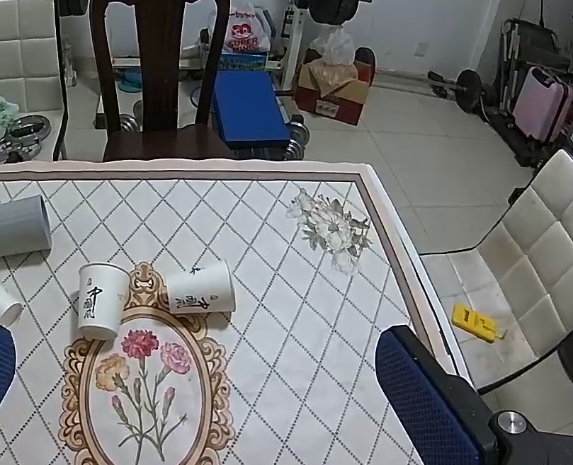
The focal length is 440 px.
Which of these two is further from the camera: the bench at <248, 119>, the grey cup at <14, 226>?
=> The bench lies farther out.
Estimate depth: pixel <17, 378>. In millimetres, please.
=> About 471 mm.
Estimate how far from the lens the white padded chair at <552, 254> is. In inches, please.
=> Estimated at 40.6 in.
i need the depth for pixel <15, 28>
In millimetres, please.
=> Around 1119 mm.
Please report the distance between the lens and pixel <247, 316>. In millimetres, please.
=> Approximately 628 mm.
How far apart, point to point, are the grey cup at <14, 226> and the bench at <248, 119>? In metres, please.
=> Around 1.392 m.
